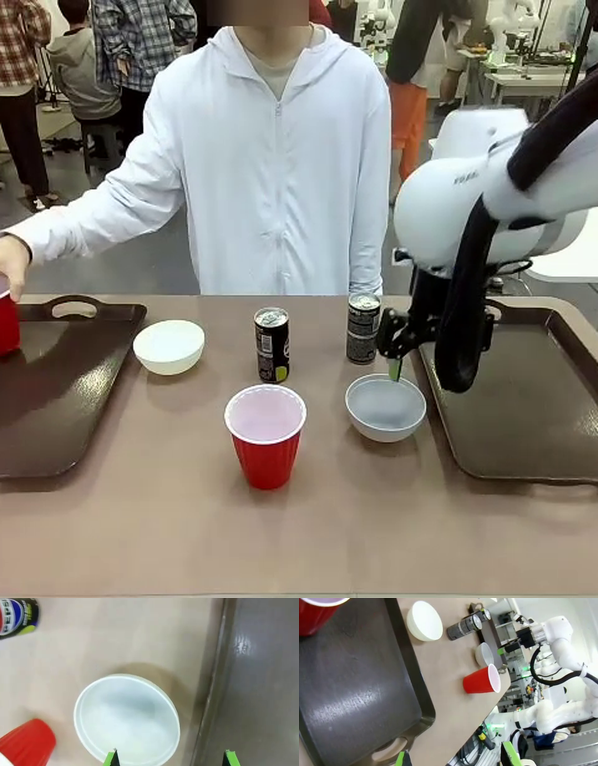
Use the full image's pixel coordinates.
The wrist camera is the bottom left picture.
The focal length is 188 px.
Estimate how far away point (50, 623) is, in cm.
19.1
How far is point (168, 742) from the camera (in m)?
0.192
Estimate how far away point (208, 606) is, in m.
0.173
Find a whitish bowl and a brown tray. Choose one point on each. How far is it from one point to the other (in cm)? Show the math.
Whitish bowl: pixel (126, 722), depth ≈ 23.9 cm
Brown tray: pixel (270, 679), depth ≈ 19.6 cm
Difference in the image plane ≈ 18.1 cm
Depth difference = 23.9 − 19.6 = 4.3 cm
Straight-line distance = √(difference in the image plane² + depth difference²) = √(18.1² + 4.3²) = 18.6 cm
